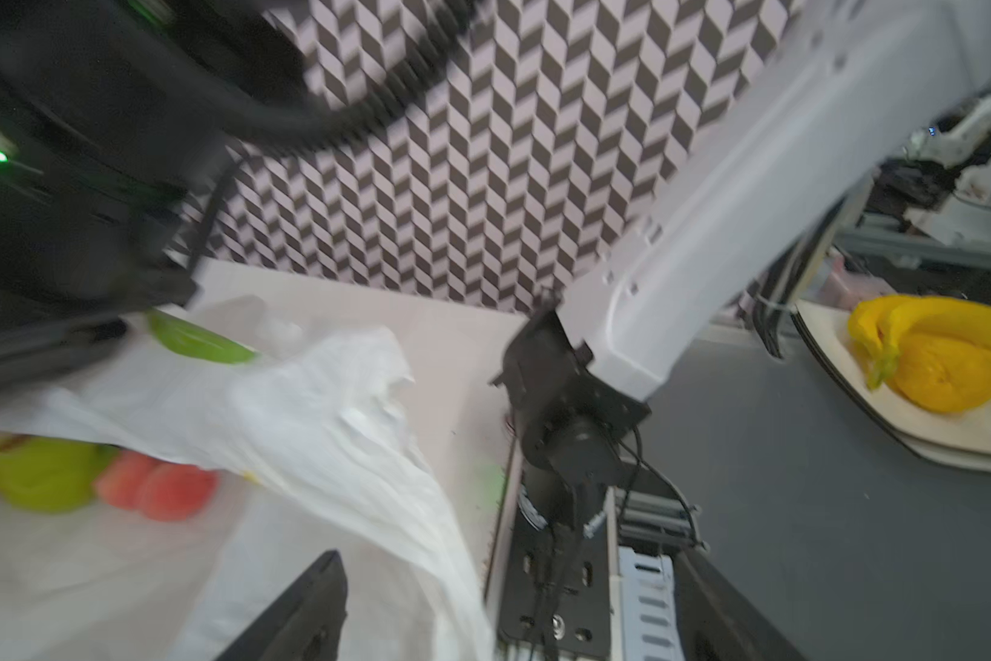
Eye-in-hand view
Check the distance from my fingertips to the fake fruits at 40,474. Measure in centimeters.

approx. 34.4 centimeters

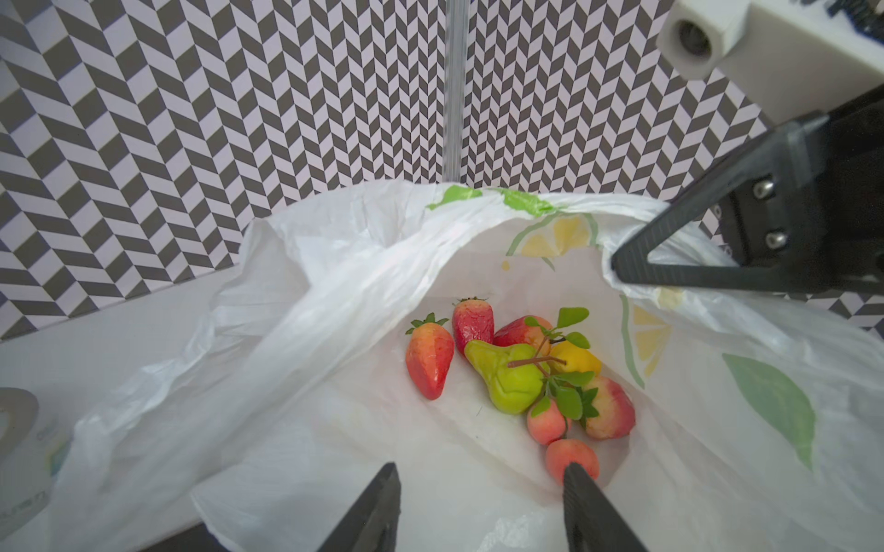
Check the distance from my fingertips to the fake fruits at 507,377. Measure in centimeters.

approx. 21.5 centimeters

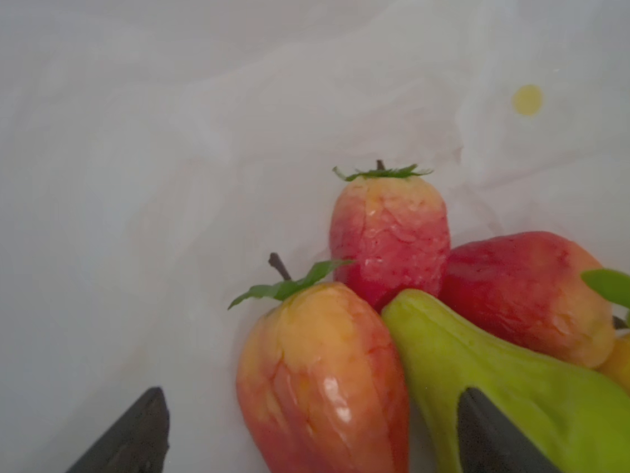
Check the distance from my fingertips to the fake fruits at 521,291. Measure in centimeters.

approx. 11.1 centimeters

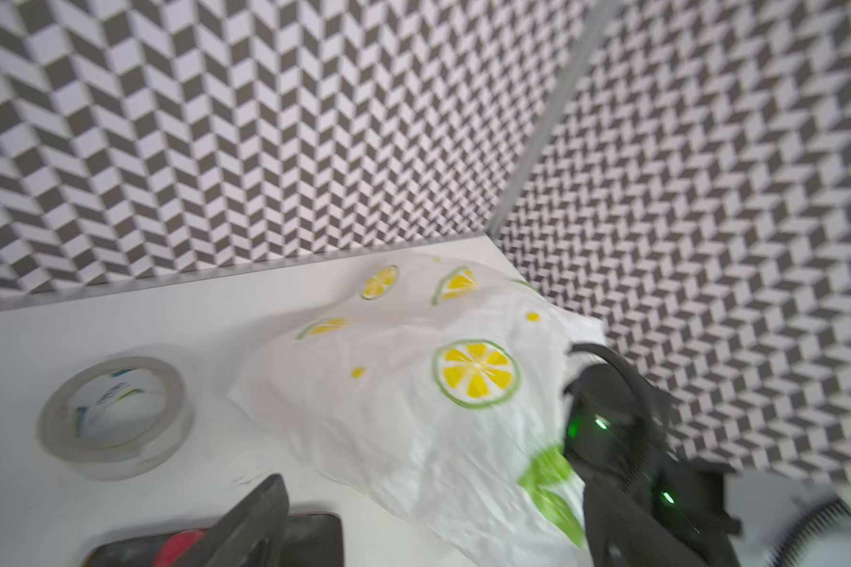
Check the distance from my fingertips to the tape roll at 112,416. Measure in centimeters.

approx. 40.7 centimeters

